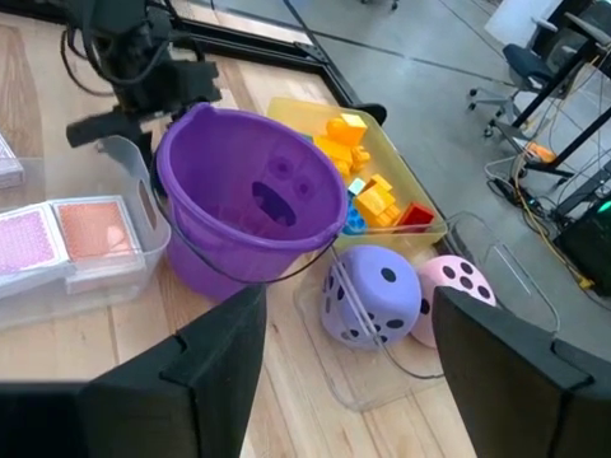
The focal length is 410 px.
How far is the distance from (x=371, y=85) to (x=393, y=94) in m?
0.21

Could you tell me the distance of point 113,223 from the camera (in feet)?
1.29

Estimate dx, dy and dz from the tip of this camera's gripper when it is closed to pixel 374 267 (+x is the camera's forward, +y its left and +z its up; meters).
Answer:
(0.301, -0.057, -0.020)

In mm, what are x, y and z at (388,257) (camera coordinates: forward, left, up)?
(429, -87, -30)

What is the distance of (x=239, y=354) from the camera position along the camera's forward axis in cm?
8.1

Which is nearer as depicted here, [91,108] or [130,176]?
[130,176]

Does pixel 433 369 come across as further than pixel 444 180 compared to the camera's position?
No

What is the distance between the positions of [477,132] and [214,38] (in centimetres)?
324.8

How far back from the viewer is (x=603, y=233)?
2.50m

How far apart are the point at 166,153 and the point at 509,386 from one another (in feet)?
0.99

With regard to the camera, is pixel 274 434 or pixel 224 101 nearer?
pixel 274 434

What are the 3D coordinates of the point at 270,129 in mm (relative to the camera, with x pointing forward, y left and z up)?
(413, 35, 99)

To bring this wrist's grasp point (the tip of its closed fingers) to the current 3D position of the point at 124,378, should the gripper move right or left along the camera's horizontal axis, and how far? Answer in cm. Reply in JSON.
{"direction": "left", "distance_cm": 3.8}

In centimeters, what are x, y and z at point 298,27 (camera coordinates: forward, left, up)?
(346.5, 5.6, 169.0)

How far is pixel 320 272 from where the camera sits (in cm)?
48.9

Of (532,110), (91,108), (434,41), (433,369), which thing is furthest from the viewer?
(434,41)

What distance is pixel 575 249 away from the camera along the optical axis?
103.03 inches

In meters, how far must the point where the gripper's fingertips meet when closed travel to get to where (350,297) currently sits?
0.26

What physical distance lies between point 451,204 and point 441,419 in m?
2.26

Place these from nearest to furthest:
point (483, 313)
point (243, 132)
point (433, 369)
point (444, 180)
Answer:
point (483, 313)
point (243, 132)
point (433, 369)
point (444, 180)

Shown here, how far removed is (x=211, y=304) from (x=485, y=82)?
191.15 inches

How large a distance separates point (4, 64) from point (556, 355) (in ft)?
2.09

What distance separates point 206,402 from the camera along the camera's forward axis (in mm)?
64

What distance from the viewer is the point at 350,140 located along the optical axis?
642mm

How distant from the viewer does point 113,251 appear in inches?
14.79

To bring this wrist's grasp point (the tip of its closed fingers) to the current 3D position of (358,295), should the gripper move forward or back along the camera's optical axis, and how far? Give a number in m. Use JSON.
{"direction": "forward", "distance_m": 0.282}

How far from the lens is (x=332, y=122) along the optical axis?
0.63m
